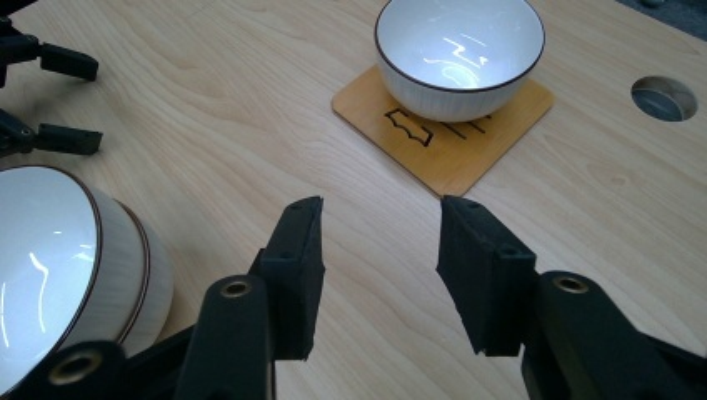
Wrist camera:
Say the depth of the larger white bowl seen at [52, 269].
The z-distance from the camera to the larger white bowl seen at [52, 269] is 16.6 centimetres.
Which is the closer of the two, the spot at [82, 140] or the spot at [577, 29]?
From the camera's viewpoint, the closer of the spot at [82, 140] and the spot at [577, 29] is the spot at [82, 140].
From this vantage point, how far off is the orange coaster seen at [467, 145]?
From where the picture was taken, the orange coaster seen at [467, 145] is about 28.7 centimetres away.
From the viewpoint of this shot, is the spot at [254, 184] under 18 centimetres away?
nope
